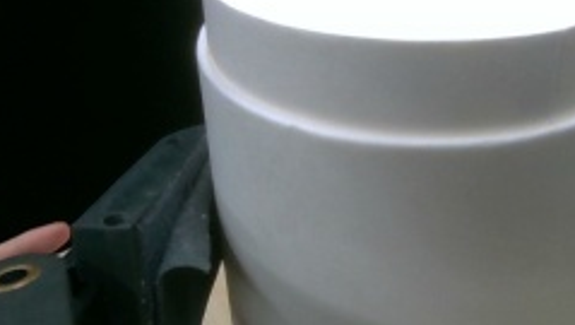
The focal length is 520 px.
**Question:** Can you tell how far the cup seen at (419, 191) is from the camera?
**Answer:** The cup seen at (419, 191) sits about 0.054 m away.

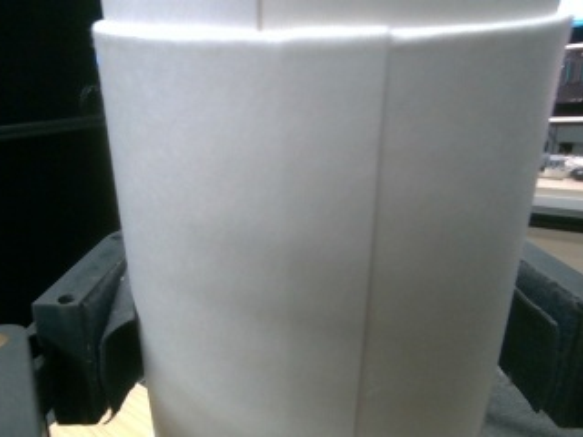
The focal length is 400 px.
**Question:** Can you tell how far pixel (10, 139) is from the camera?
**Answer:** Pixel (10, 139) sits about 1.005 m away.

